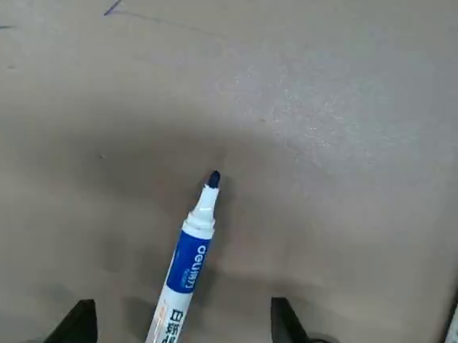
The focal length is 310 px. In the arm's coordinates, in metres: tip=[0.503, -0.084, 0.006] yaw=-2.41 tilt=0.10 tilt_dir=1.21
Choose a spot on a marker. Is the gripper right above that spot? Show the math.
Marker: at (178, 291)
Where the gripper would land: (186, 301)
Offset right in the picture ≈ -0.003 m
Offset up in the picture ≈ 0.010 m
Picture right, in the arm's axes = (cos(yaw), sin(yaw)) = (cos(-2.41), sin(-2.41)) = (-0.744, -0.668)
Picture up, in the arm's axes = (-sin(yaw), cos(yaw)) = (0.668, -0.744)
Move = offset right * picture right + offset up * picture up = -0.003 * (-0.744, -0.668) + 0.010 * (0.668, -0.744) = (0.009, -0.005) m
New position = tip + move = (0.503, -0.084) + (0.009, -0.005) = (0.512, -0.089) m
Length of the move = sqrt(0.009^2 + (-0.005)^2) = 0.010 m
Lined up (within 0.02 m)? 0.010 < 0.02, so yes
